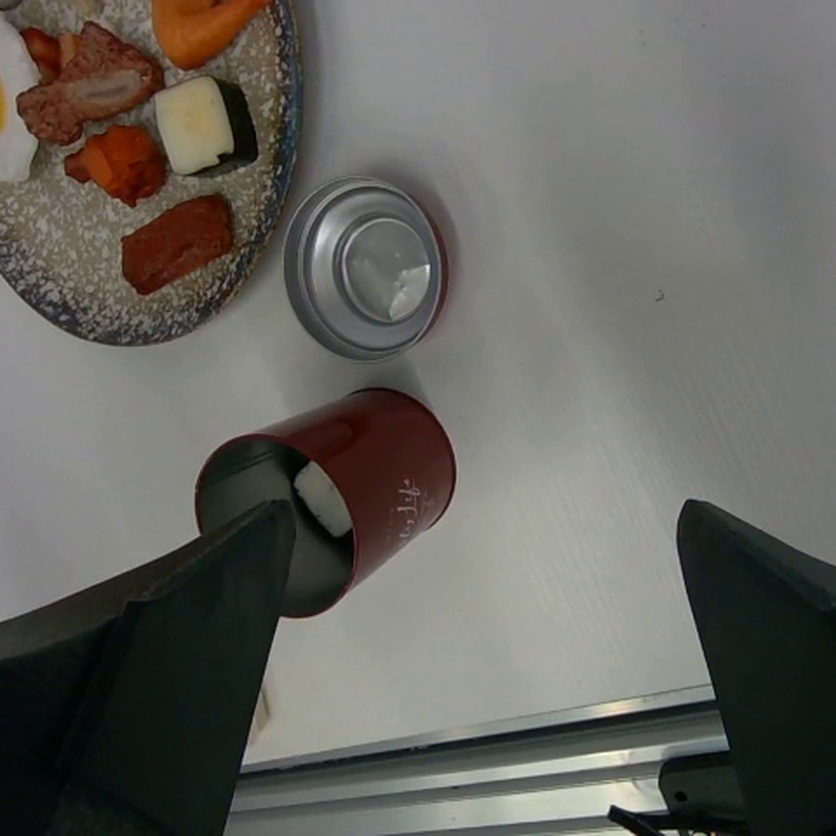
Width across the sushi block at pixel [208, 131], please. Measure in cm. 4.6 cm
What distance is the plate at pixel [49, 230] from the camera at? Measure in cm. 41.9 cm
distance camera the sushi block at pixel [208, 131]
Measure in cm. 33.5 cm
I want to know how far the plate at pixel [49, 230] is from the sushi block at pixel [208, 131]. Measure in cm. 16.0 cm
